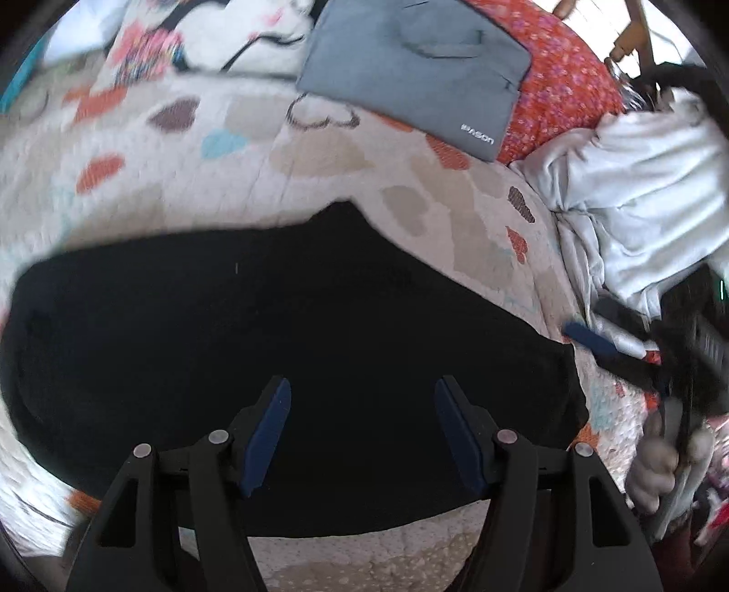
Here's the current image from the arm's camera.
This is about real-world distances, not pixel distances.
Measured point to point, the spot at pixel 280,360 and the spot at pixel 347,195 are 17.5 cm apart.
Measured point to point, the spot at pixel 154,314 and the spot at pixel 173,242 are 5.4 cm apart.
Measured point to point, the spot at pixel 269,361 and the spot at pixel 209,334 are 4.3 cm apart.
The range from the camera to the spot at pixel 209,334 is 15.8 cm.
By my estimate, the spot at pixel 314,394 is 17.0 cm from the camera.
The z-distance from the camera to the spot at pixel 280,360 is 17.0 cm.
In this image, the depth of the spot at pixel 154,314 is roughly 14.5 cm.
